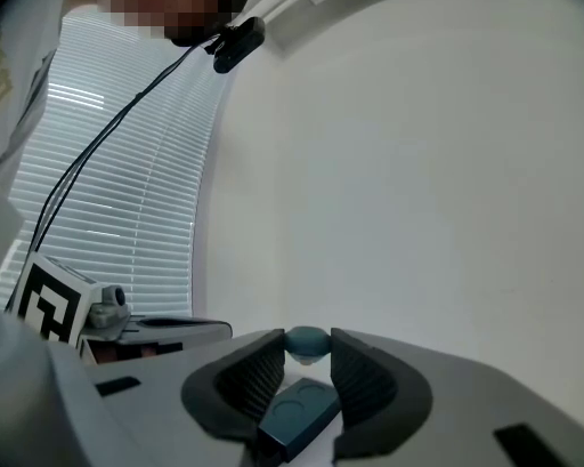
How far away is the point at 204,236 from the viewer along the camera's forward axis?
47.7cm

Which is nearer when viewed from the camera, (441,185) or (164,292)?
(441,185)

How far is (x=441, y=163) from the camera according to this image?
30.5 centimetres

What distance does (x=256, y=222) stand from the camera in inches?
24.14

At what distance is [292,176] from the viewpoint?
2.128ft

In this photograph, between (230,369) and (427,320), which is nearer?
(230,369)

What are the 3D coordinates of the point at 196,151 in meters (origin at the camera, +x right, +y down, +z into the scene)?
(-0.319, -0.276, 0.522)

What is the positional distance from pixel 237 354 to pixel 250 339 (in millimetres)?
17

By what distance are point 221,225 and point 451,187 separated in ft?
2.021

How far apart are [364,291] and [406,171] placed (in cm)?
32.0

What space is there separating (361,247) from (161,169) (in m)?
0.602

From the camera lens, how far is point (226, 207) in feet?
1.792

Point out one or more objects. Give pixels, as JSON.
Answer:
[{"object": "thin black cable", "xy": [114, 129]}]

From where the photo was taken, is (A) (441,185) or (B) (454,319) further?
(A) (441,185)

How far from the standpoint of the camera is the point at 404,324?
0.307 metres

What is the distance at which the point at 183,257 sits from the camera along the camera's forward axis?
0.432 m

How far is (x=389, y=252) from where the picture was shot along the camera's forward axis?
1.200 ft

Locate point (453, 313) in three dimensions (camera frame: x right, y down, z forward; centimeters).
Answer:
(32.8, 15.9, 24.2)
